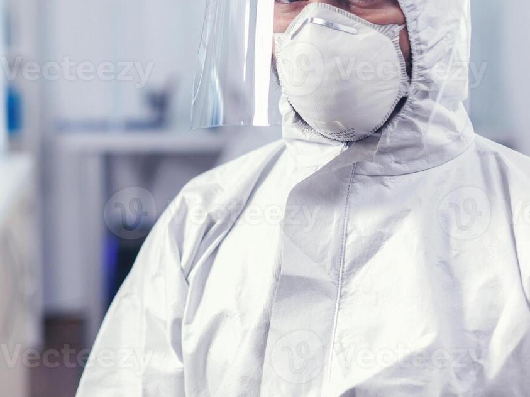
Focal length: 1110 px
dist the spot at pixel (416, 262) to the white n95 respirator mask at (341, 71)? Use a full sentence.
The 3D distance between the spot at pixel (416, 262) and the white n95 respirator mask at (341, 71) comes to 19.1 centimetres.

Between the spot at pixel (438, 181) and the spot at pixel (277, 249), how far is it? Use a full sentence.
A string stretched from the spot at pixel (277, 249) to the spot at pixel (438, 181) would measure 17.0 centimetres.

depth of the white n95 respirator mask
Use a full sentence.
The white n95 respirator mask has a depth from the camera of 104.2 centimetres.

How far back from the lens is the spot at pixel (416, 262)? Use a full sentence.
The z-distance from the camera to the spot at pixel (416, 262) is 103.3 centimetres.

Distance of the spot at pixel (428, 2) from the lens? Use a full sentence.
As far as I can tell, the spot at pixel (428, 2) is 106.0 centimetres from the camera.

